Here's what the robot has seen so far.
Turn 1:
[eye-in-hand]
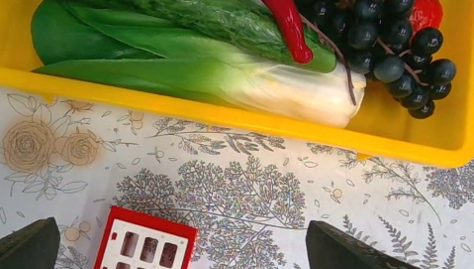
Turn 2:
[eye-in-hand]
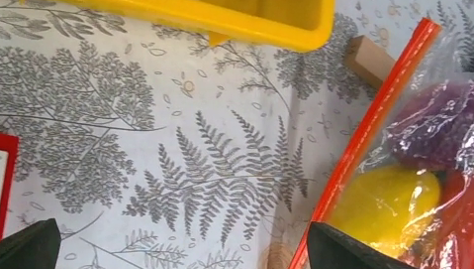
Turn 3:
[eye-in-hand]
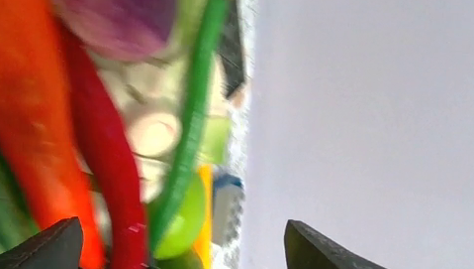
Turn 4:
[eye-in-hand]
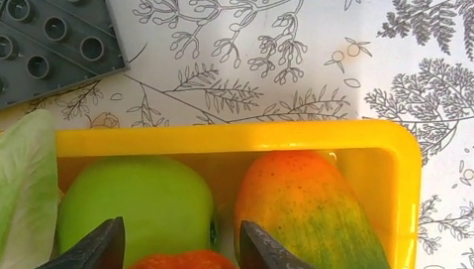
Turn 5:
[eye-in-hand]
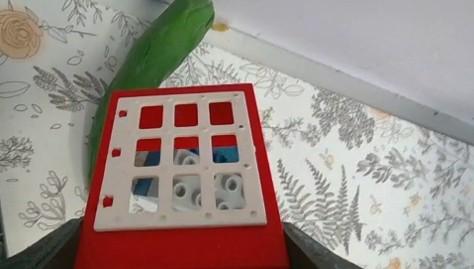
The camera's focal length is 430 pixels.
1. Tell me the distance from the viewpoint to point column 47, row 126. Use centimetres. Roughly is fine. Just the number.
23
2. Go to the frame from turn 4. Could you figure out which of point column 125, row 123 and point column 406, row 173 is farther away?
point column 125, row 123
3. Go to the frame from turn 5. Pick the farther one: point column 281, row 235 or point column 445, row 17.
point column 445, row 17
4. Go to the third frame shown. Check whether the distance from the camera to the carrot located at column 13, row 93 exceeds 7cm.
yes
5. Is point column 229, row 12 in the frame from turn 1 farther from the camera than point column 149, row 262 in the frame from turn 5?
yes
